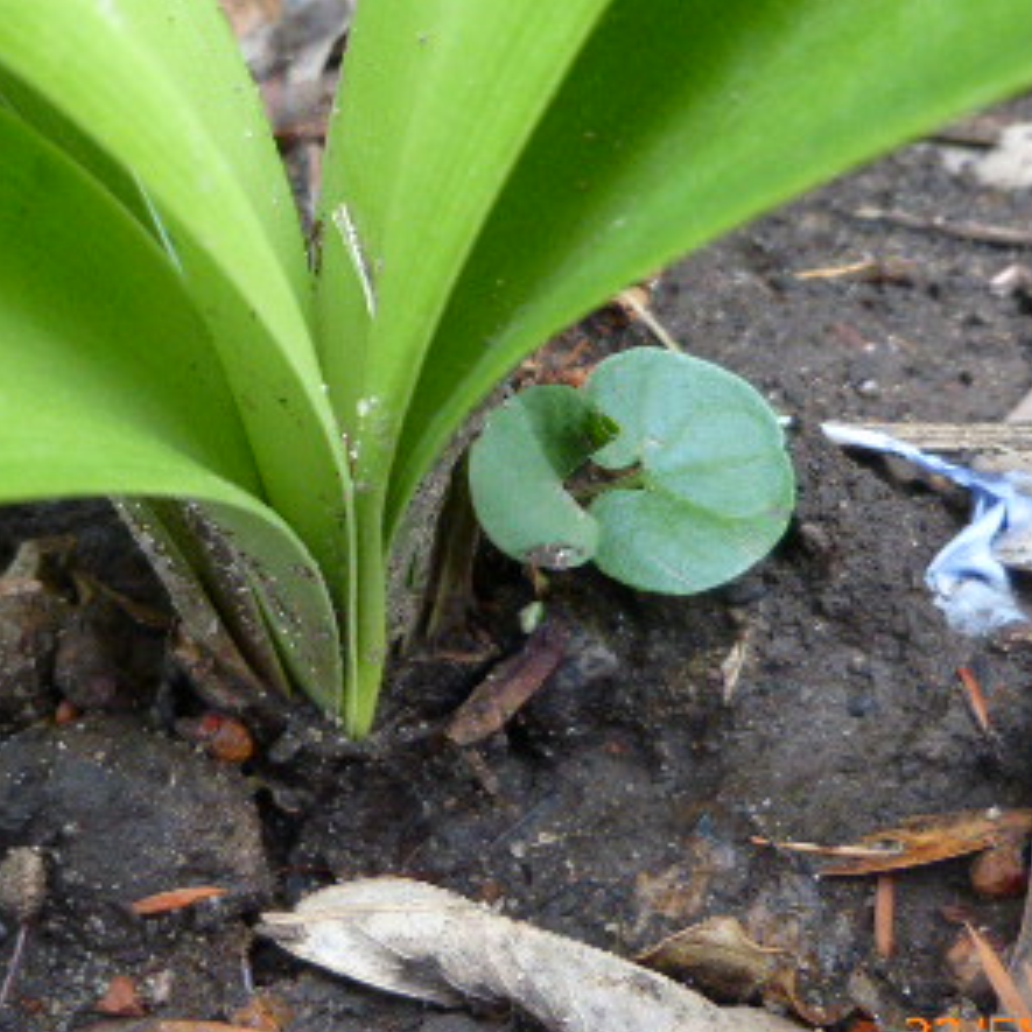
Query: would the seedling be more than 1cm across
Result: Yes.
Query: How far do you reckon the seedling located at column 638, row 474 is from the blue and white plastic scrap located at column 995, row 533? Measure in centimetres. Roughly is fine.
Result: 3cm.
